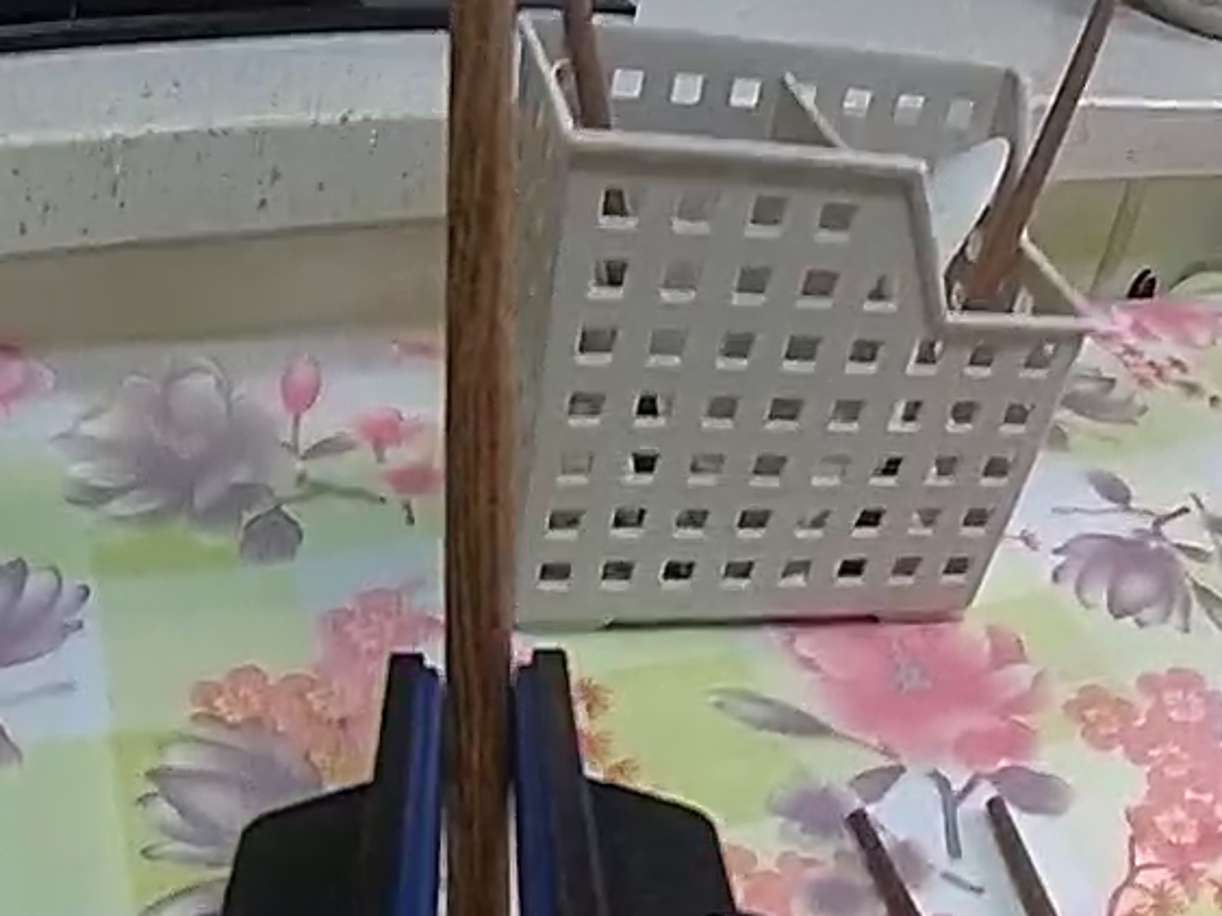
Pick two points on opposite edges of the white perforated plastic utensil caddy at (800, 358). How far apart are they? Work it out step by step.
Real size ≈ 15.8 cm
Opposite edges: (800, 48), (800, 617)
Apparent size = 617 - 48 = 569 px
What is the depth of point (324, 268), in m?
0.454
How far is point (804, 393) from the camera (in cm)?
32.4
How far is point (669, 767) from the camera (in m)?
0.326
